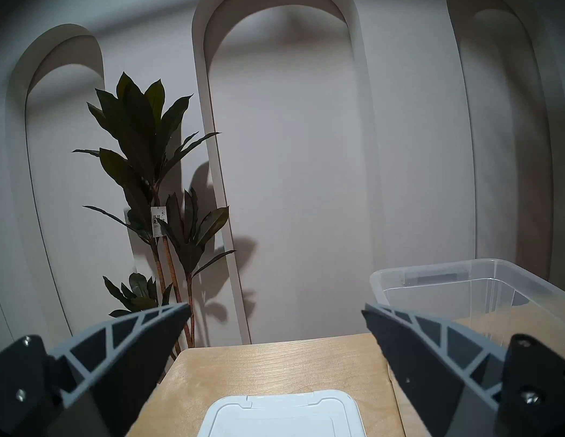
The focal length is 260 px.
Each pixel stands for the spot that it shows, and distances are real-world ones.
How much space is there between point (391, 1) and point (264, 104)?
32.51 inches

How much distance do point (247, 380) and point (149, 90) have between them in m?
0.960

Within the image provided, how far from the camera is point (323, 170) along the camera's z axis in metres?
1.438

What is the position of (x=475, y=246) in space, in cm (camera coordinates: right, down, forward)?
(104.5, 14.4, 130.6)

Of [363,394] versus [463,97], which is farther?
[463,97]

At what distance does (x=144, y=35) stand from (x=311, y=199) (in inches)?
47.40

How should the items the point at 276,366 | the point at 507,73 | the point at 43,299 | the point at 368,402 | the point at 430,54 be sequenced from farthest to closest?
the point at 43,299
the point at 507,73
the point at 430,54
the point at 276,366
the point at 368,402

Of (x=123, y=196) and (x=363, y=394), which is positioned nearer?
(x=363, y=394)

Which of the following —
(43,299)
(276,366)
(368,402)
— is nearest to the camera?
(368,402)

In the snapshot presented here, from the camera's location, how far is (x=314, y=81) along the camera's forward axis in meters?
1.383

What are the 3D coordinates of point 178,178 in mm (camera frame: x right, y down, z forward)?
(-504, -201, 1262)

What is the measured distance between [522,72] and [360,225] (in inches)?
57.93

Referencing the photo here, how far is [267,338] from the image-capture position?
1575mm

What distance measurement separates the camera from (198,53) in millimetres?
1251

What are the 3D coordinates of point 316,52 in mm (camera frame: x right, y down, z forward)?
(184, -897, 1363)

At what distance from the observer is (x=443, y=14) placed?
113.9 cm

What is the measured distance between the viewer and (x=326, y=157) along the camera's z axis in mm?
1430

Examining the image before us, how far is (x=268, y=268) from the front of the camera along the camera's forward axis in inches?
59.80

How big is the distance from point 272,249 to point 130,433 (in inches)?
47.90

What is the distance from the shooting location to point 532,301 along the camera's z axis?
0.845 feet

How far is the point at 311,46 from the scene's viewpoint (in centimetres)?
136.1

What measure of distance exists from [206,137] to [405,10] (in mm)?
1155

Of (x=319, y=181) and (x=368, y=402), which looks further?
(x=319, y=181)
